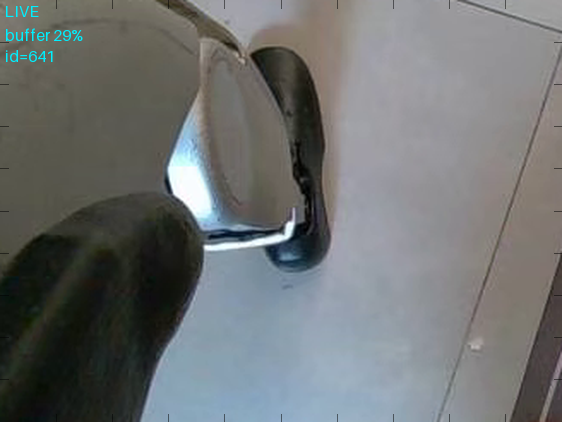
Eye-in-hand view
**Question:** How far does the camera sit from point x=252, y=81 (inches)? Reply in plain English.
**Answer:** Roughly 13.5 inches from the viewpoint.

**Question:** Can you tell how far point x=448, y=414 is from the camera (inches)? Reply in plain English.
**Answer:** Depth: 25.1 inches.

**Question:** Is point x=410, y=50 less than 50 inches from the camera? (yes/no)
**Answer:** Yes

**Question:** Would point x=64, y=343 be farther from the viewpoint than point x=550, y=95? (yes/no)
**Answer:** No

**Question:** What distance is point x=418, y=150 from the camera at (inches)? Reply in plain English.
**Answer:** Roughly 23.3 inches.

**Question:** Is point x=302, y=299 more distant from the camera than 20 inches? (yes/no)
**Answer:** Yes

